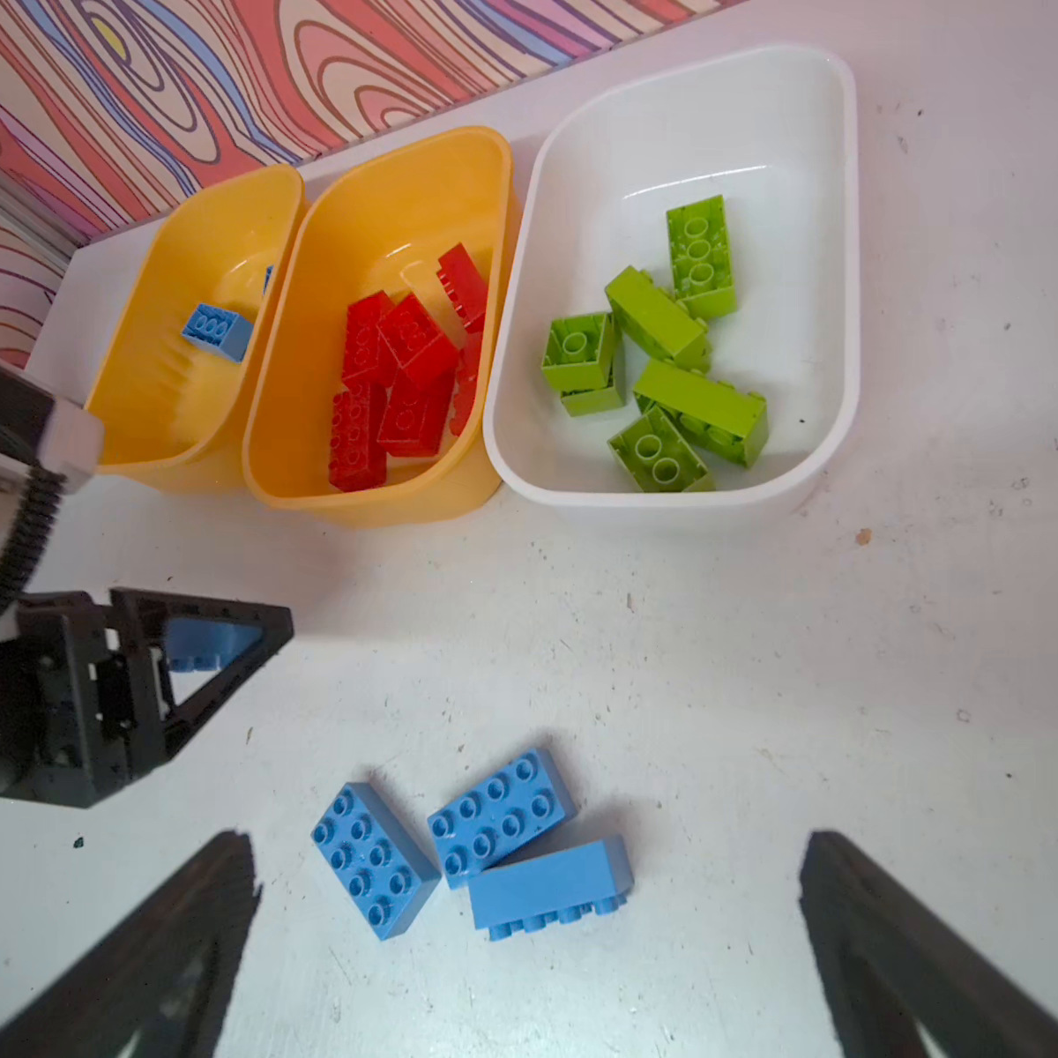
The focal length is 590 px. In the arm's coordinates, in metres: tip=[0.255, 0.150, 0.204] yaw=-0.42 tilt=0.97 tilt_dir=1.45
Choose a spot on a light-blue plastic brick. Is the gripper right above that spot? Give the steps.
Light-blue plastic brick: at (556, 887)
Going straight down, the gripper lands at: (693, 835)
Error right in the picture ≈ -0.051 m
Error up in the picture ≈ -0.017 m
Picture right, in the arm's axes = (cos(yaw), sin(yaw)) = (cos(-0.42), sin(-0.42)) = (0.913, -0.408)
Picture up, in the arm's axes = (-sin(yaw), cos(yaw)) = (0.408, 0.913)
Move = error right · picture right + error up · picture up = -0.051 · (0.913, -0.408) + (-0.017) · (0.408, 0.913) = (-0.053, 0.005) m
Target = tip + move = (0.255, 0.150) + (-0.053, 0.005) = (0.202, 0.155) m
Distance to move = √((-0.053)² + 0.005²) = 0.053 m
Lined up (within 0.02 m)? 0.053 ≥ 0.02, so no
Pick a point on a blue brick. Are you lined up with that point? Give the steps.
Blue brick: at (386, 872)
Going straight down, the gripper lands at: (693, 835)
Error right in the picture ≈ -0.142 m
Error up in the picture ≈ -0.014 m
Picture right, in the arm's axes = (cos(yaw), sin(yaw)) = (cos(-0.42), sin(-0.42)) = (0.913, -0.408)
Picture up, in the arm's axes = (-sin(yaw), cos(yaw)) = (0.408, 0.913)
Move = error right · picture right + error up · picture up = -0.142 · (0.913, -0.408) + (-0.014) · (0.408, 0.913) = (-0.135, 0.045) m
Target = tip + move = (0.255, 0.150) + (-0.135, 0.045) = (0.120, 0.195) m
Distance to move = √((-0.135)² + 0.045²) = 0.142 m
Lined up (within 0.02 m)? 0.142 ≥ 0.02, so no
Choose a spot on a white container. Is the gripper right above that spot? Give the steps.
White container: at (739, 126)
Going straight down, the gripper lands at: (693, 835)
Error right in the picture ≈ 0.077 m
Error up in the picture ≈ 0.343 m
Picture right, in the arm's axes = (cos(yaw), sin(yaw)) = (cos(-0.42), sin(-0.42)) = (0.913, -0.408)
Picture up, in the arm's axes = (-sin(yaw), cos(yaw)) = (0.408, 0.913)
Move = error right · picture right + error up · picture up = 0.077 · (0.913, -0.408) + 0.343 · (0.408, 0.913) = (0.210, 0.282) m
Target = tip + move = (0.255, 0.150) + (0.210, 0.282) = (0.465, 0.432) m
Distance to move = √(0.210² + 0.282²) = 0.352 m
Lined up (within 0.02 m)? 0.352 ≥ 0.02, so no
